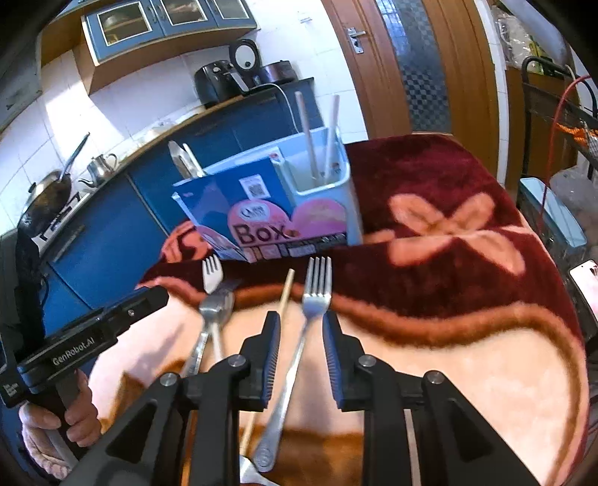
Looking at this photo, what's the depth of the wooden chopstick at (285, 291) in centimeters?

20.7 cm

Would you say point (471, 193) sits under 39 cm away from the camera?

Yes

Work out how far point (475, 279) is from the camera's viewpoint. I need it in centimeters.

15.0 cm

Tell me the distance from the viewpoint to point (492, 310). I need it in centimeters.

12.7 cm

the depth at point (436, 127) in centimeters?

101.5 cm

what is distance of point (382, 286) to the camera
I need it in centimeters.

18.3 cm

